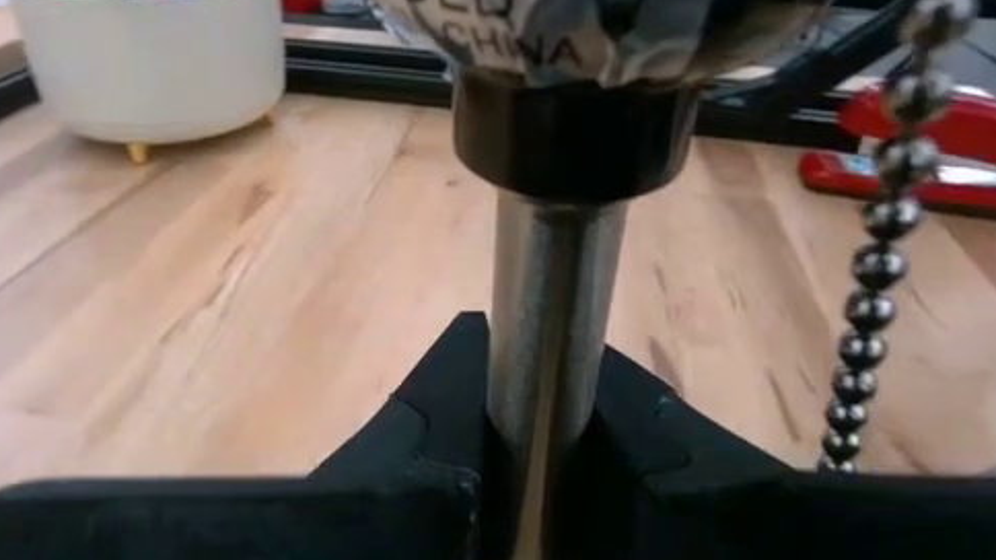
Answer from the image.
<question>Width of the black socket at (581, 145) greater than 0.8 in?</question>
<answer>No</answer>
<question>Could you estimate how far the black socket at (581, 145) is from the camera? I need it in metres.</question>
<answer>About 0.057 m</answer>
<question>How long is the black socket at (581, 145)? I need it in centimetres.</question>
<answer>About 2.1 cm</answer>
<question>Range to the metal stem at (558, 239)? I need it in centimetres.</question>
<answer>About 6.2 cm</answer>
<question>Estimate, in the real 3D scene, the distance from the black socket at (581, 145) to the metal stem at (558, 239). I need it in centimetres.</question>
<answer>About 1.0 cm</answer>
